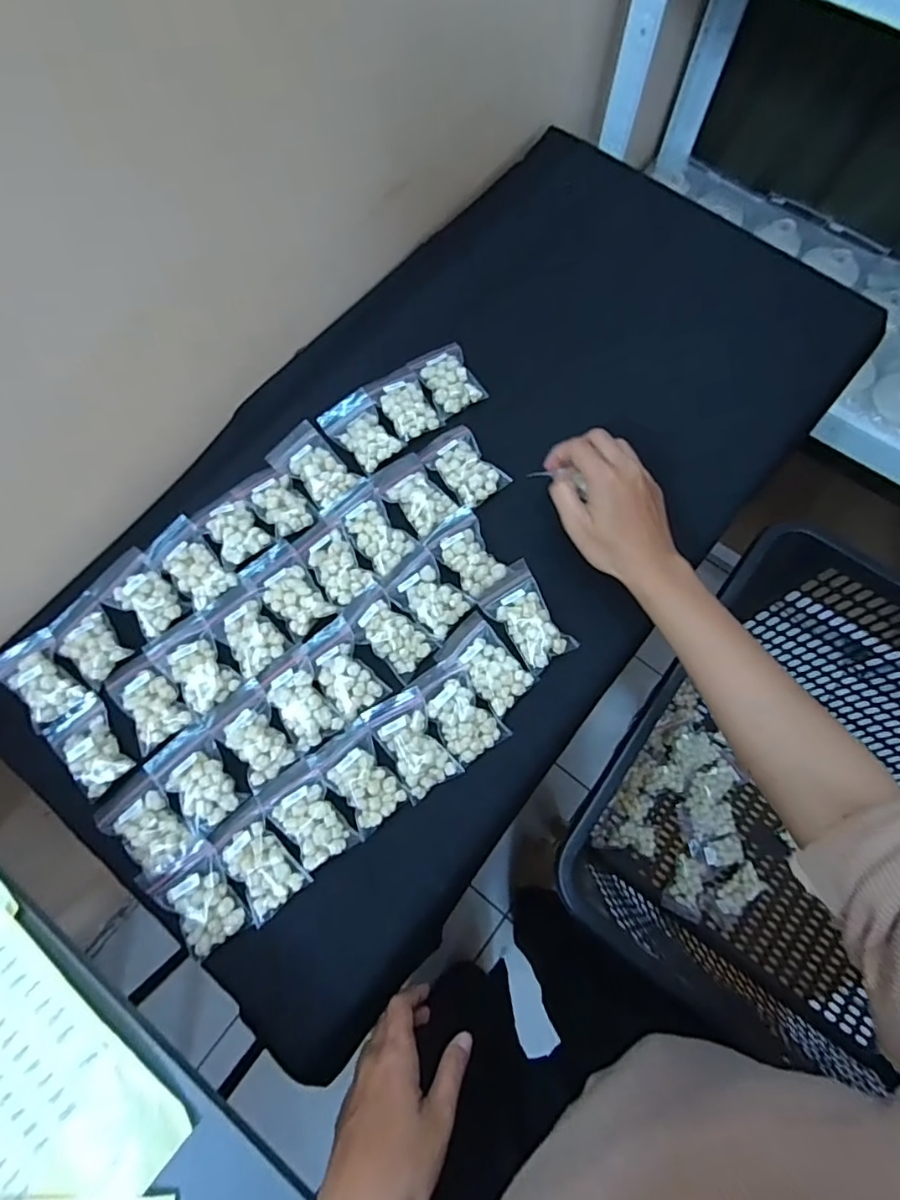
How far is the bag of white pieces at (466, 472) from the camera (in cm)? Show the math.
Endpoints: (437, 438), (489, 499)
Physical span ≈ 6.8 cm
Span in the image = √((489 - 437)² + (499 - 438)²) = 80 px
Focal length ≈ 560 px
Depth = focal length × physical span / span in the image = 560 × 6.8 / 80 = 47.6 cm
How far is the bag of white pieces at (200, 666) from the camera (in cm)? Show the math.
Endpoints: (171, 632), (226, 699)
Physical span ≈ 6.7 cm
Span in the image = √((226 - 171)² + (699 - 632)²) = 87 px
Depth = focal length × physical span / span in the image = 560 × 6.7 / 87 = 43.1 cm
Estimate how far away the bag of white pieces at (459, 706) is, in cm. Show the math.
Endpoints: (427, 671), (484, 753)
Physical span ≈ 7.5 cm
Span in the image = √((484 - 427)² + (753 - 671)²) = 100 px
Depth = focal length × physical span / span in the image = 560 × 7.5 / 100 = 42.0 cm
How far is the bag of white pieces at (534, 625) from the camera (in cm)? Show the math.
Endpoints: (506, 568), (566, 653)
Physical span ≈ 8.1 cm
Span in the image = √((566 - 506)² + (653 - 568)²) = 104 px
Depth = focal length × physical span / span in the image = 560 × 8.1 / 104 = 43.6 cm
